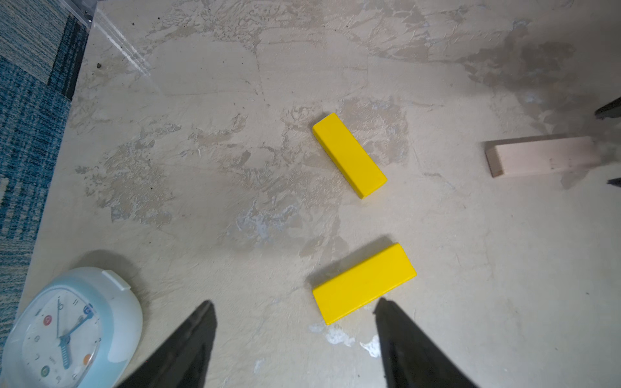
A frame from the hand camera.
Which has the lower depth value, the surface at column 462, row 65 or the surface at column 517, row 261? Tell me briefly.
That would be the surface at column 517, row 261.

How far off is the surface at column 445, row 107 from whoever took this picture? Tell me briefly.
It's about 9.8in away.

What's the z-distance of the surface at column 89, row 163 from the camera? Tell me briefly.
Estimated at 10.5in.

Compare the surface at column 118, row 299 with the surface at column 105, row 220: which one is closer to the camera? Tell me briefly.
The surface at column 118, row 299 sits closer.

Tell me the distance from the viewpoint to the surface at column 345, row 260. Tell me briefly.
I'd say 8.5in.

